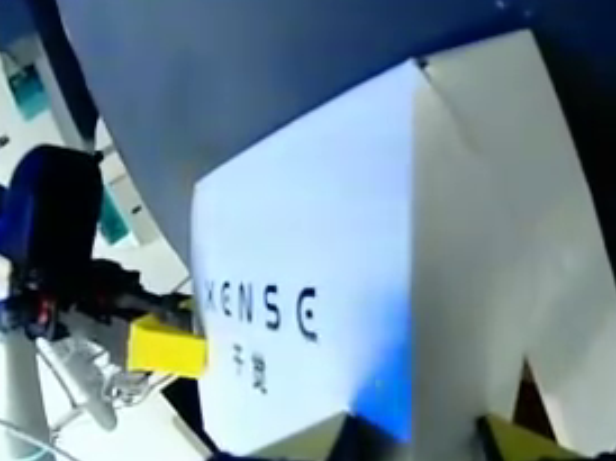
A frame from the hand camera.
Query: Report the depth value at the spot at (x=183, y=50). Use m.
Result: 0.294 meters
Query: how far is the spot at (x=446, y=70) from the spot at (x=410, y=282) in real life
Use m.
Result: 0.043 meters
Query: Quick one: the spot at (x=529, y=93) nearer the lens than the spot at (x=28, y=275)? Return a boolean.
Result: true
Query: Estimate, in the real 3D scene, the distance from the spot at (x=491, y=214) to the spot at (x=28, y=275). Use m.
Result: 0.239 meters
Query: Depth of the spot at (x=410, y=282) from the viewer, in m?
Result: 0.089 meters
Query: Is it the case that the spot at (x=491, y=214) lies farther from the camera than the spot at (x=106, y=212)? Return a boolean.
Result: false
